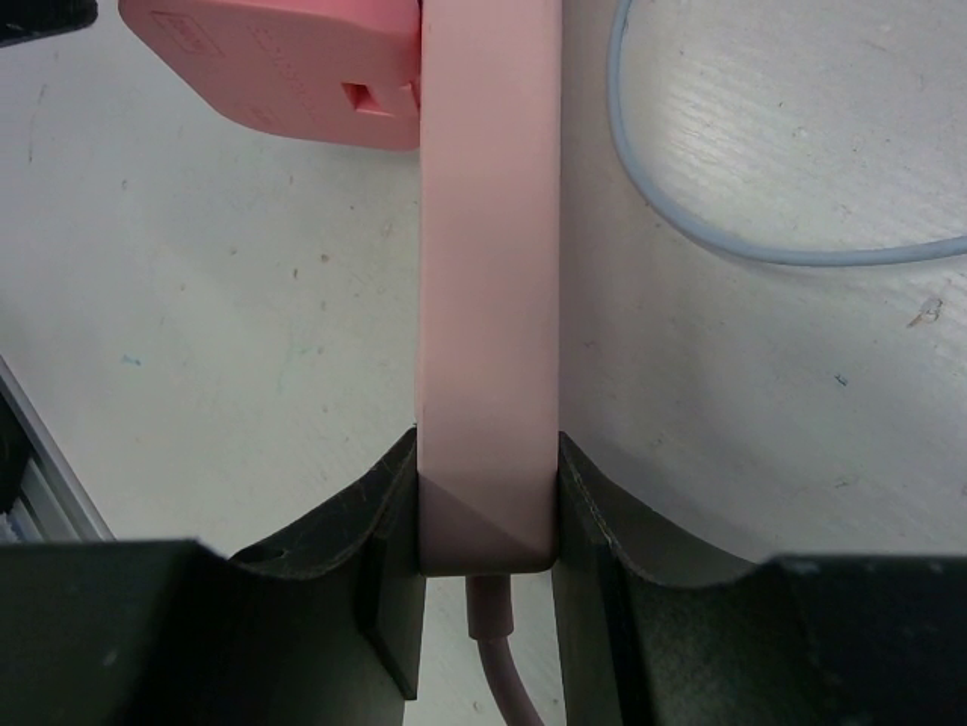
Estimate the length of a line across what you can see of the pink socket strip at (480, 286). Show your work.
Actual size ≈ 2.6 cm
Opposite edges: (421, 286), (557, 287)
Apparent size = √((557 - 421)² + (287 - 286)²) = 136 px
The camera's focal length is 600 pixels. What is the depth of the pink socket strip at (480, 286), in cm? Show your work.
Distance from the camera = focal length × actual size / apparent size = 600 × 2.6 / 136 = 11.5 cm
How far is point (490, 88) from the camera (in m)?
0.111
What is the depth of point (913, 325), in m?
0.119
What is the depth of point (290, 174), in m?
0.210
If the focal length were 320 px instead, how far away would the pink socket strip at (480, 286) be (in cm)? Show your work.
Distance from the camera = focal length × actual size / apparent size = 320 × 2.6 / 136 = 6.1 cm
